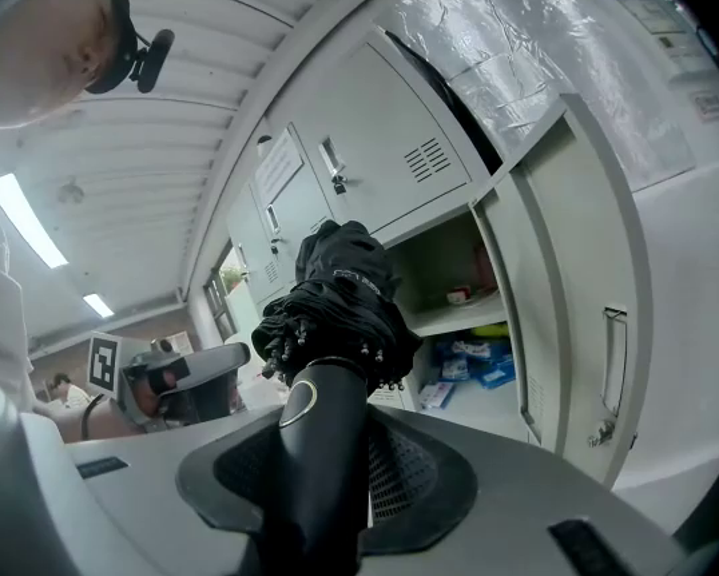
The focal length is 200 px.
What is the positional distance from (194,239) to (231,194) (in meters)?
1.112

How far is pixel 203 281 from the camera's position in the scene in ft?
10.552

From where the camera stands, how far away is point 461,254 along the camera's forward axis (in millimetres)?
672

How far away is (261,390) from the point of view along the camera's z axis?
1.496 meters

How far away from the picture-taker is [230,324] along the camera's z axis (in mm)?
3041

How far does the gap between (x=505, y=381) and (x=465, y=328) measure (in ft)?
0.716

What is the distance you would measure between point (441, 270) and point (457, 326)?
1.116 feet

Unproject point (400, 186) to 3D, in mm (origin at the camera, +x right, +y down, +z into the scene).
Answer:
(82, -199, 378)

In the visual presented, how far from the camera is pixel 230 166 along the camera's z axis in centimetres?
140.8

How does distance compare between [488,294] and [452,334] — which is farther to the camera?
[452,334]

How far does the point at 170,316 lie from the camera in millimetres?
3133

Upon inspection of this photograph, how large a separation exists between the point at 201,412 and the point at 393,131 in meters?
0.553

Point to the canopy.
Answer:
(340, 297)

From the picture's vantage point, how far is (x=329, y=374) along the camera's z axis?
0.284ft

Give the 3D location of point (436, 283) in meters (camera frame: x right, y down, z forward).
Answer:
(0.288, -0.017, 0.744)

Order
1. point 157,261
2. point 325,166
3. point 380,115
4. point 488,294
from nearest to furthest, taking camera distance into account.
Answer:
point 380,115 → point 325,166 → point 488,294 → point 157,261

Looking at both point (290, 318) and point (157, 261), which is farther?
point (157, 261)

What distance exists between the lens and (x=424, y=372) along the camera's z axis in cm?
56.4
